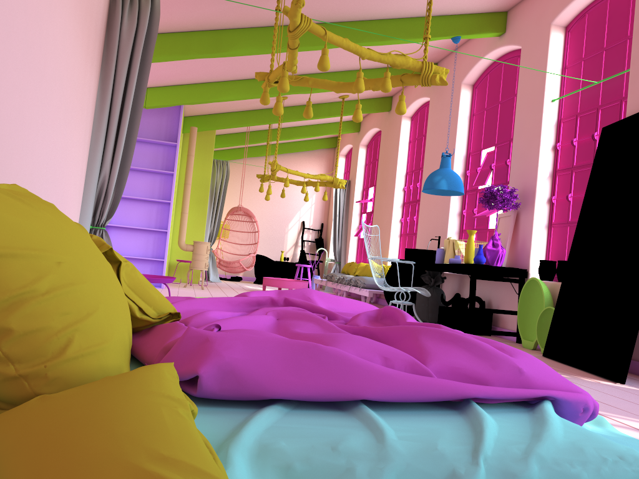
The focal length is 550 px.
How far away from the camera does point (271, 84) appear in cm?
543

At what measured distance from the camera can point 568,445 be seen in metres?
1.56

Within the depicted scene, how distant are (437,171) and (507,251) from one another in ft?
4.35

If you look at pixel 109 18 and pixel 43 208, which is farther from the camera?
pixel 109 18

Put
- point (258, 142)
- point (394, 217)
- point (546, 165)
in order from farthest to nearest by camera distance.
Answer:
point (258, 142) > point (394, 217) > point (546, 165)

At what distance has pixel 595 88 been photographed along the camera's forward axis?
571cm

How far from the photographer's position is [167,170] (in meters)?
9.07

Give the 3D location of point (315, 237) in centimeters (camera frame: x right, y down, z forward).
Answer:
(-11, -23, 1501)

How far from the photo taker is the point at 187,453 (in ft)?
3.36

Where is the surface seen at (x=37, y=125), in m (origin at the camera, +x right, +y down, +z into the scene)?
(-1.43, -0.61, 2.80)

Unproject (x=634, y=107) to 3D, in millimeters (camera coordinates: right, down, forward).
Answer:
(2776, -1220, 4880)

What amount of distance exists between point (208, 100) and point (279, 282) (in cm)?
359

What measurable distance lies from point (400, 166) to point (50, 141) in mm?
8012

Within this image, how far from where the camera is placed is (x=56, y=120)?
3161mm

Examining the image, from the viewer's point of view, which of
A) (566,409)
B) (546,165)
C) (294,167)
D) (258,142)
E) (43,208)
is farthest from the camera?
(294,167)

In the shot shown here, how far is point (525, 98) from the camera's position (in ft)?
21.4

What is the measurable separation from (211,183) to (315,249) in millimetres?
3720

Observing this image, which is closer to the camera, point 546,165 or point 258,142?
point 546,165

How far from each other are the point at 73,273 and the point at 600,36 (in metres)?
5.99

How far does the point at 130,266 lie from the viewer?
84.7 inches

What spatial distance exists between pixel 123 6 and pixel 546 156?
4554mm

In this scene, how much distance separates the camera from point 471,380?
73.7 inches

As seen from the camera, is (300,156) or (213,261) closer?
(213,261)
